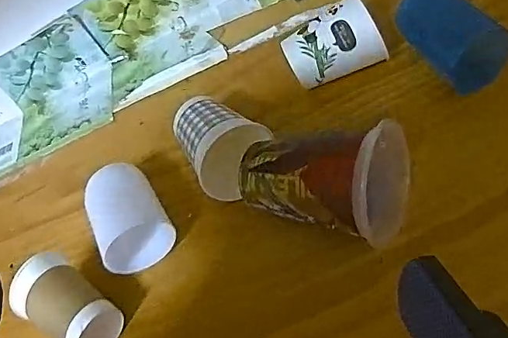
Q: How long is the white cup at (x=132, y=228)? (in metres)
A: 0.096 m
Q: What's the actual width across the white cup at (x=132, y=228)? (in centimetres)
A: 6.3 cm
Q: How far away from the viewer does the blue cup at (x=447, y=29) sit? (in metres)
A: 0.357 m
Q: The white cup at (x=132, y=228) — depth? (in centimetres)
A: 37.5 cm
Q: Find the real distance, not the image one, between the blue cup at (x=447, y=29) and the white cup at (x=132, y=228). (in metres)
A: 0.307 m
